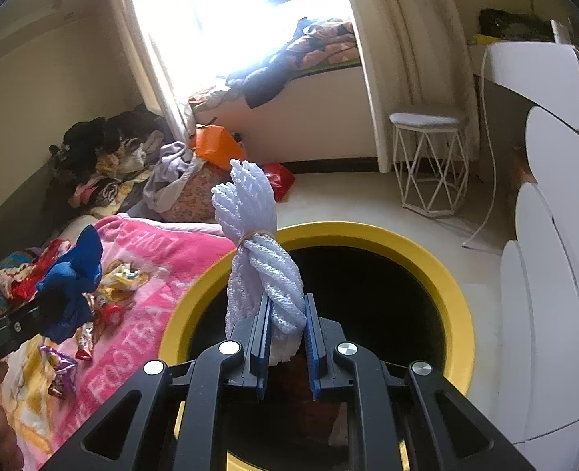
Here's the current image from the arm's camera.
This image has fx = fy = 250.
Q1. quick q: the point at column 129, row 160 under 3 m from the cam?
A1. Yes

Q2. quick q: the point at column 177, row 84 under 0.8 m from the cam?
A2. No

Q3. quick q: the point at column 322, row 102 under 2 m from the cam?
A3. Yes

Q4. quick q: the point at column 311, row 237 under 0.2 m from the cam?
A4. No

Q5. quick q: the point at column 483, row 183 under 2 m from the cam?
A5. Yes

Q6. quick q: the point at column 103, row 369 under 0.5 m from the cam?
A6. Yes

